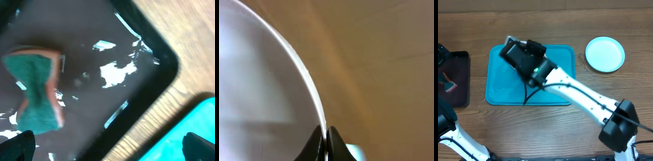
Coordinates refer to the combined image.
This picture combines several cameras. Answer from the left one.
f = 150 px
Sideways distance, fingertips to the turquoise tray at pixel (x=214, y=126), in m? The lateral move that lines the hand up with the turquoise tray at pixel (x=214, y=126) is 0.202 m right.
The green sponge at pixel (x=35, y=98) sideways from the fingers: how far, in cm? The lateral move that lines the hand up with the green sponge at pixel (x=35, y=98) is 7.8 cm left.
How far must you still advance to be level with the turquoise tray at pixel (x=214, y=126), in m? Along the gripper's pointing direction, the turquoise tray at pixel (x=214, y=126) lies ahead of the fingertips by 0.154 m.
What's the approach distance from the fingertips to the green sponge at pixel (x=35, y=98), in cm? Moving straight along its axis, the tool tip reaches the level of the green sponge at pixel (x=35, y=98) after 7.1 cm.
